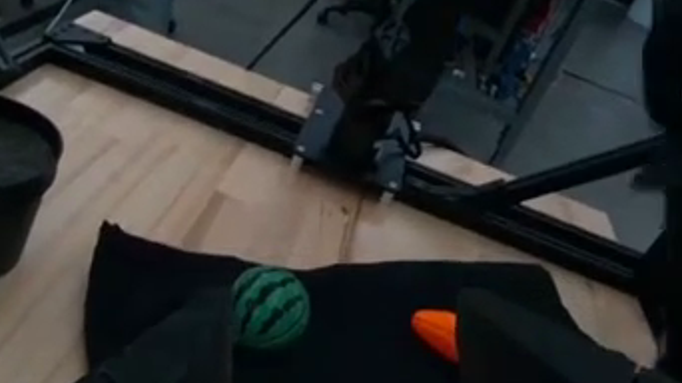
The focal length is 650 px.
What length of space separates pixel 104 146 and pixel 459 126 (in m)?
2.621

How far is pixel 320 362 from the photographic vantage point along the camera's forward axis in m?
0.481

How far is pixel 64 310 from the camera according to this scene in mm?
438

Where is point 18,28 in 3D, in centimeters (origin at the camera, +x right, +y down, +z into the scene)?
(-140.9, -71.2, 272.7)

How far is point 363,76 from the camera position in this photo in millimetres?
656

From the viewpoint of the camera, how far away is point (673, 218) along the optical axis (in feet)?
1.168

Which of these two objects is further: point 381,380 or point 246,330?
point 381,380

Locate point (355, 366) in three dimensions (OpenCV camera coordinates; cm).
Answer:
(1.1, 13.3, 49.2)

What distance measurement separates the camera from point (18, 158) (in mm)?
425

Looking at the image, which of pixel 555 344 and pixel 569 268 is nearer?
pixel 555 344

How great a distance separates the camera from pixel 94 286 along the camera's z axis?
0.444 meters

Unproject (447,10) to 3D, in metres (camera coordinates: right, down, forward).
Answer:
(0.094, -0.162, 0.593)

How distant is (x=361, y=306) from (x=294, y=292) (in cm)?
10.7

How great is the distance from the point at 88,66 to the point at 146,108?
0.293 ft

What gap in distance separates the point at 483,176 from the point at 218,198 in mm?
383

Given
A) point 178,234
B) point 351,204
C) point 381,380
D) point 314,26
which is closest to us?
point 381,380

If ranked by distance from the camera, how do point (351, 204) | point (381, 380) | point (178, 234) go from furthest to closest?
point (351, 204), point (178, 234), point (381, 380)

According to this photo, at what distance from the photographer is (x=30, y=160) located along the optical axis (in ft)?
1.396

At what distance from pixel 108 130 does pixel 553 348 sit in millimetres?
630

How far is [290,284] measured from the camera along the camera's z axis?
1.497ft

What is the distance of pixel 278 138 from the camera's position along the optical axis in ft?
2.399

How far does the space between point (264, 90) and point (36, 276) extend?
0.452 metres

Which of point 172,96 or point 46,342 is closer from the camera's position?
point 46,342
